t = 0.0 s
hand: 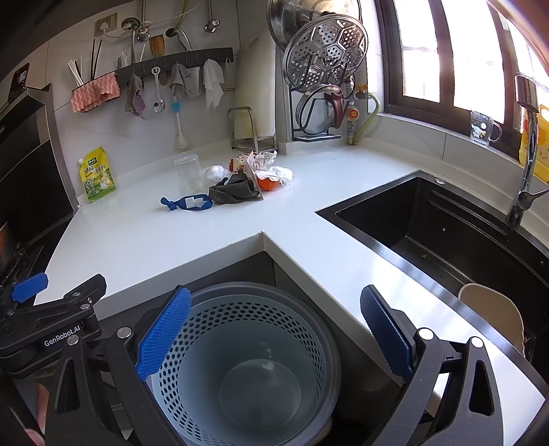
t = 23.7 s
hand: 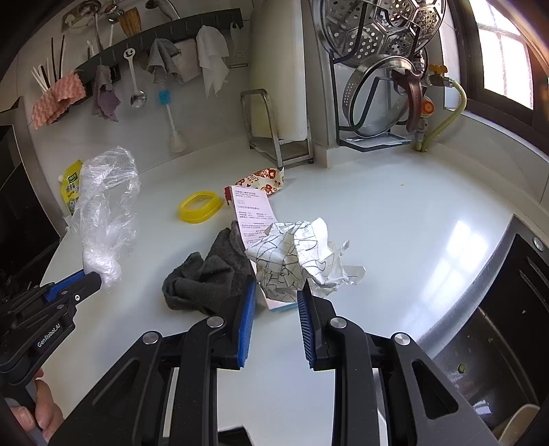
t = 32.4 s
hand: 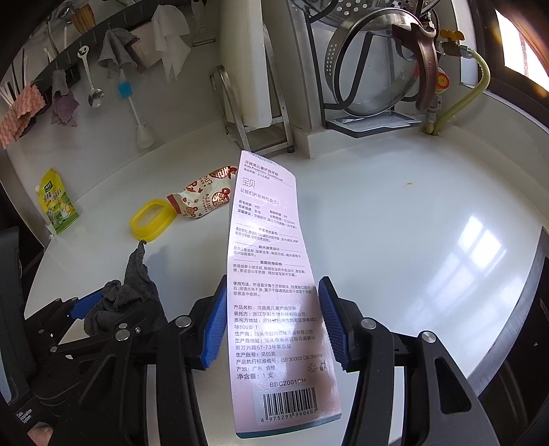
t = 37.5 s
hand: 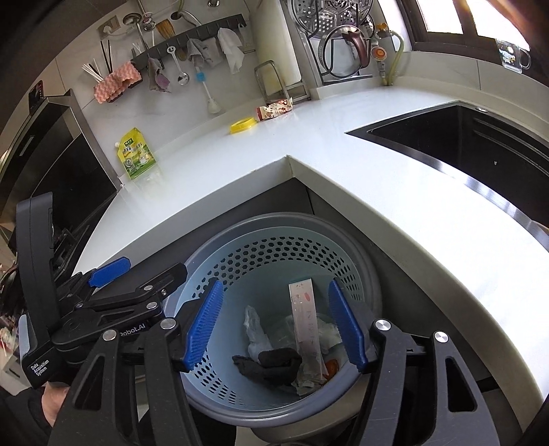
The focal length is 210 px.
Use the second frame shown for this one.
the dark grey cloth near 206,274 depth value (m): 0.192
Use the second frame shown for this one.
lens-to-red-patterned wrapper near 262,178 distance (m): 0.339
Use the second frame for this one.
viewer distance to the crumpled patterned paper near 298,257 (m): 0.108
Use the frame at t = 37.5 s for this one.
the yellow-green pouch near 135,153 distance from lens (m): 0.636
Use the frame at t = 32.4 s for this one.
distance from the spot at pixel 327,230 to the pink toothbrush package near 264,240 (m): 0.091
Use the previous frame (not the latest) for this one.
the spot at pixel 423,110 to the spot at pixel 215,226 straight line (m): 0.298
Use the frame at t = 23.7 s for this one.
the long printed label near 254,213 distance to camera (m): 0.270
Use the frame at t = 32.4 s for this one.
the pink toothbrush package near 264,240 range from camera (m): 0.132
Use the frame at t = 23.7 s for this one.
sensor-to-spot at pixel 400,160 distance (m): 0.401
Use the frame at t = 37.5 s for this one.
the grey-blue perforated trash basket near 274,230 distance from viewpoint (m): 0.310
